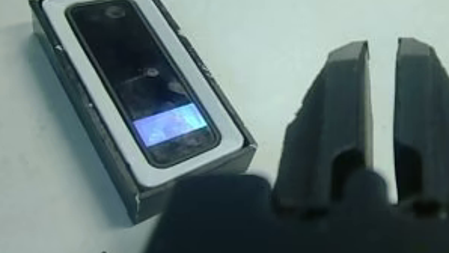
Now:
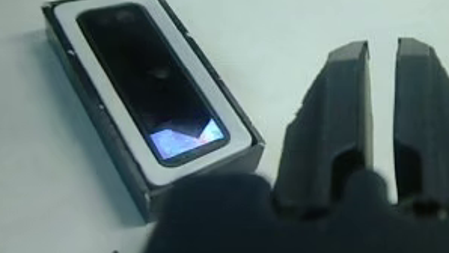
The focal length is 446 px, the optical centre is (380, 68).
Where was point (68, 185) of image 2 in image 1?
[55, 185]
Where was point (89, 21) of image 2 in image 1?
[78, 16]
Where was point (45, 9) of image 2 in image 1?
[33, 2]
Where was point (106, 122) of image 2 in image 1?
[95, 121]
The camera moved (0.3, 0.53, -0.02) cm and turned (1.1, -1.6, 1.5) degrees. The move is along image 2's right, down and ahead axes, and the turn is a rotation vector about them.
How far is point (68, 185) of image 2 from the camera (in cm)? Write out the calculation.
In image 1: (55, 185)
Lens distortion: small
Corrected for the turn = (55, 185) rotated by (-1.1, 1.6, -1.5) degrees = (75, 200)
Disparity in y = 200 - 185 = 15 px
Pixels from centre = 200 - 68 = 132 px
Depth = (focal length * move down - pixels from centre * move ahead) / disparity = (446 * 0.53 - 132 * (-0.02)) / 15 = (236.38 - (-2.64)) / 15 = 239.02 / 15 = 15.9 cm
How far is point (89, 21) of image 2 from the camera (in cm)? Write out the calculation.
In image 1: (78, 16)
Lens distortion: small
Corrected for the turn = (78, 16) rotated by (-1.1, 1.6, -1.5) degrees = (95, 33)
Disparity in y = 33 - 21 = 12 px
Pixels from centre = 33 - 68 = -35 px
Depth = (focal length * move down - pixels from centre * move ahead) / disparity = (446 * 0.53 - (-35) * (-0.02)) / 12 = (236.38 - 0.7) / 12 = 235.68 / 12 = 19.6 cm
